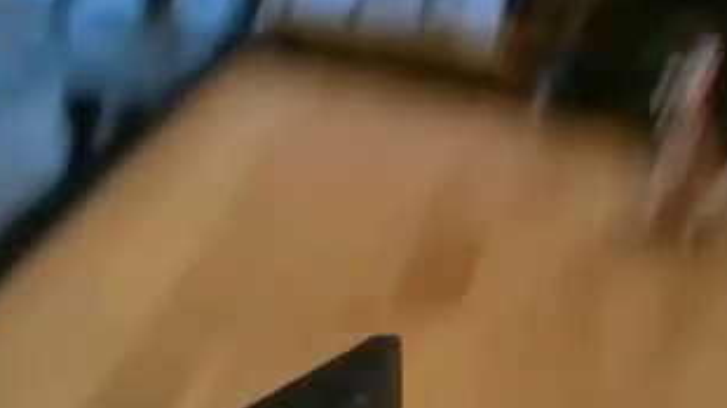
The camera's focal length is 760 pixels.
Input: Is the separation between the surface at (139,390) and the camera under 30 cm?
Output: No
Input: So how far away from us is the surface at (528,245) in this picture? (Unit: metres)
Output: That's 0.568 m.
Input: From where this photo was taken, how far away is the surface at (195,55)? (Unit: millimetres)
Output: Estimated at 768 mm.
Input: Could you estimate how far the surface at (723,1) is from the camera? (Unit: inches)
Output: It's 14.9 in away.
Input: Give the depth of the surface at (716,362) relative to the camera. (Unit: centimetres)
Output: I'd estimate 46.7 cm.
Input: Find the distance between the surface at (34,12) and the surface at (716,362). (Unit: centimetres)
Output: ~306.2 cm
